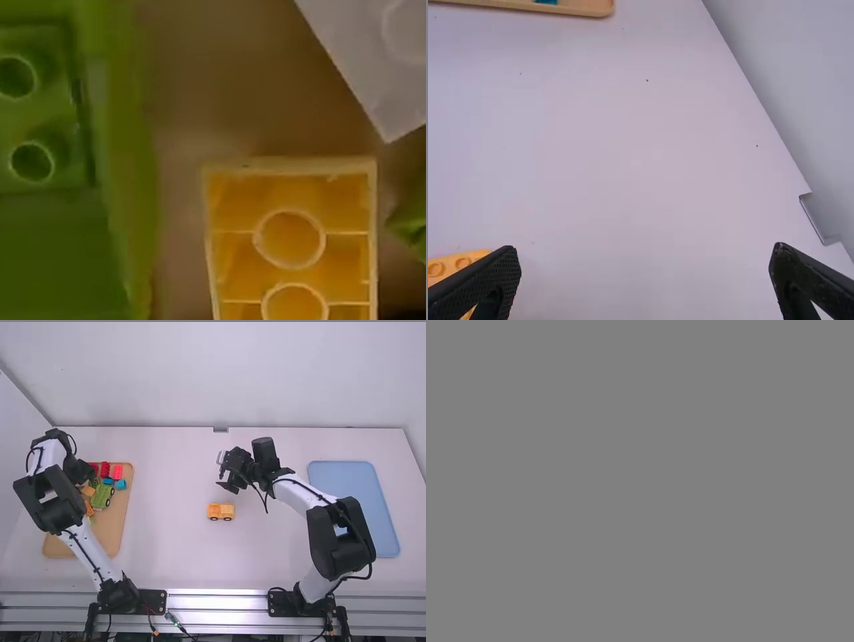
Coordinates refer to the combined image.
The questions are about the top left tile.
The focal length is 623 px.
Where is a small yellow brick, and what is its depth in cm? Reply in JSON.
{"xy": [293, 274], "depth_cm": 12.3}
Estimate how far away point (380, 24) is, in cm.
11.2
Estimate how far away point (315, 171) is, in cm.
11.3
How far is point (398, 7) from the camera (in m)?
0.111
